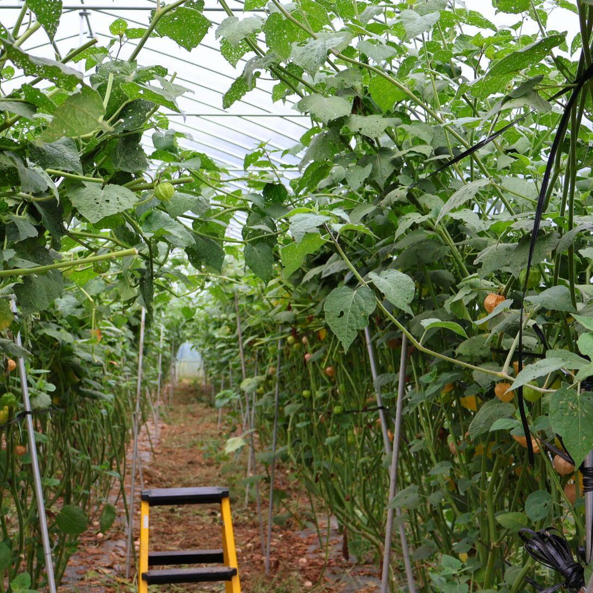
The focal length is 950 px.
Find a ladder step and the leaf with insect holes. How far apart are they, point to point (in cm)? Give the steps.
Ladder step: at (189, 575), depth: about 357.1 cm
Leaf with insect holes: at (579, 420), depth: about 141.8 cm
Gap across the image: about 106.3 cm
Depth gap = 357.1 - 141.8 = 215.3 cm
Straight-line distance = sqrt(gap across the image^2 + depth gap^2) = sqrt(106.3^2 + 215.3^2) = 240.1 cm
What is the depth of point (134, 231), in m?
2.064
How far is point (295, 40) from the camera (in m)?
1.973
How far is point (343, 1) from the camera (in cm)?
209.0
